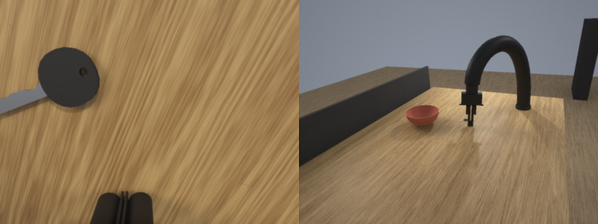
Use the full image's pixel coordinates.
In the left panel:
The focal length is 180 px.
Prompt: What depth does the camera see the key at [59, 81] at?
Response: About 7.9 cm

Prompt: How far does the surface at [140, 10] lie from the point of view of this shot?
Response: About 7.3 cm

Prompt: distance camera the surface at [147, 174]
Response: About 9.5 cm

